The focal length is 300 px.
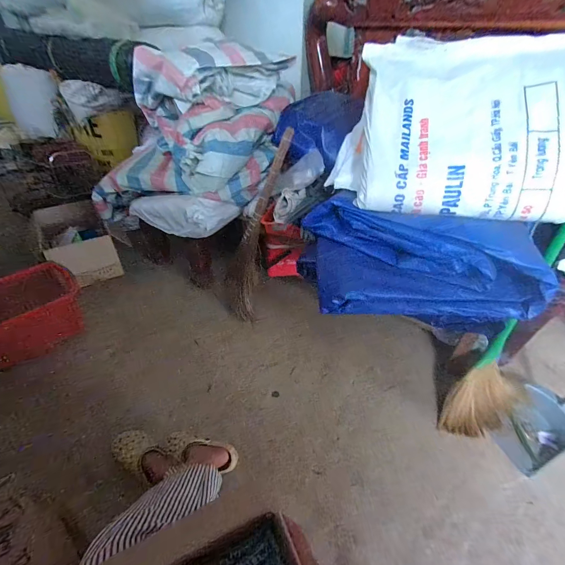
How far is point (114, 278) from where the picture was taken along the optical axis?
1716 mm

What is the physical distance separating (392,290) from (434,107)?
1.894 ft

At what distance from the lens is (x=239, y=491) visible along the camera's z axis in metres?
0.920

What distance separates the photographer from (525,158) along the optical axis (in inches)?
31.82

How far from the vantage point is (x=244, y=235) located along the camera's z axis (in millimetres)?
1437

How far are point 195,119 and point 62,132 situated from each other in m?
1.545

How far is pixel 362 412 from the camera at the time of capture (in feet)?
3.735

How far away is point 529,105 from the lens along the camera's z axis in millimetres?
836

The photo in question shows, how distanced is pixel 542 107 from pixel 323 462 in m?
1.255

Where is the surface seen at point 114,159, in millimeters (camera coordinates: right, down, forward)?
(-1174, -864, 2081)

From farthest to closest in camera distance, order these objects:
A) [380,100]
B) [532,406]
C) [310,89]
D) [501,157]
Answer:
[310,89] > [532,406] > [380,100] > [501,157]

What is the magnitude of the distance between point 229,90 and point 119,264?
1109 millimetres

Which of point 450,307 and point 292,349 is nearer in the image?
point 450,307

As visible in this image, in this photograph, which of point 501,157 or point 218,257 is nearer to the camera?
point 501,157

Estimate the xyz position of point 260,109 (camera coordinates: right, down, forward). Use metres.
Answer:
(-0.097, -0.760, 1.306)

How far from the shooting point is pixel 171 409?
43.62 inches

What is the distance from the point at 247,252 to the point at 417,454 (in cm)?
108.2

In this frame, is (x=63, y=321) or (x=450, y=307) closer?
(x=450, y=307)

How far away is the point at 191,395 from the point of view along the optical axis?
1.169 m

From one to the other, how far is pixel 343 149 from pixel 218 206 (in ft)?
1.876

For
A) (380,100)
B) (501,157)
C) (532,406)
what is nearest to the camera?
(501,157)

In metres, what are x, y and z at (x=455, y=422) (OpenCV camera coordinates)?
(0.665, 0.538, 1.139)

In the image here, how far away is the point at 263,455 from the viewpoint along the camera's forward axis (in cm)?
101.8
